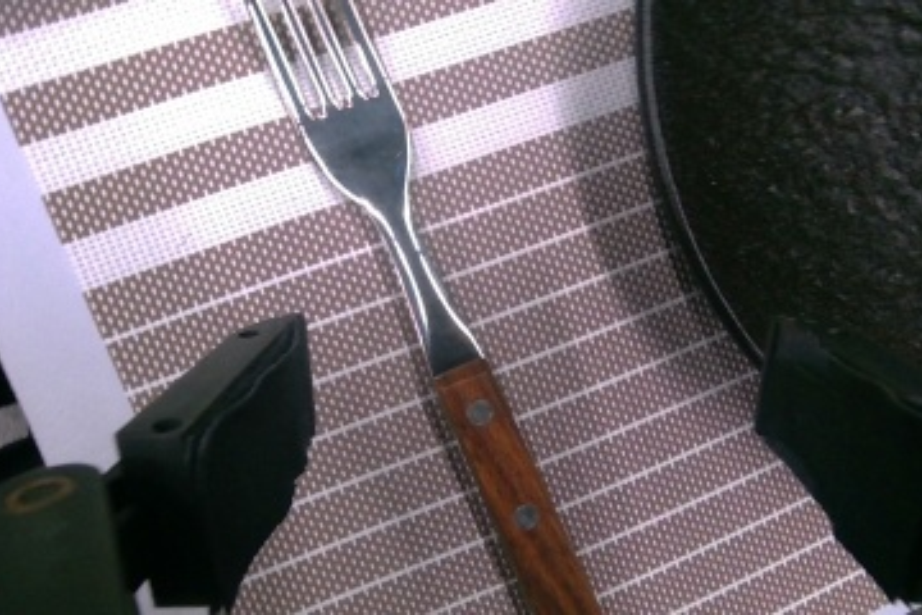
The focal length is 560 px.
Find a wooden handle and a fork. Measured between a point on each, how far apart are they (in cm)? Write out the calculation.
Wooden handle: pixel (551, 580), depth ≈ 12.9 cm
Fork: pixel (336, 96), depth ≈ 12.8 cm
Difference across the image ≈ 12.3 cm
Depth difference = 12.9 − 12.8 = 0.1 cm
Total distance = √(difference across the image² + depth difference²) = √(12.3² + 0.1²) = 12.3 cm
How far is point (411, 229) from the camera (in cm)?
13.1
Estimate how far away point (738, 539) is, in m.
0.14
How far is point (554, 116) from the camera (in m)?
0.14
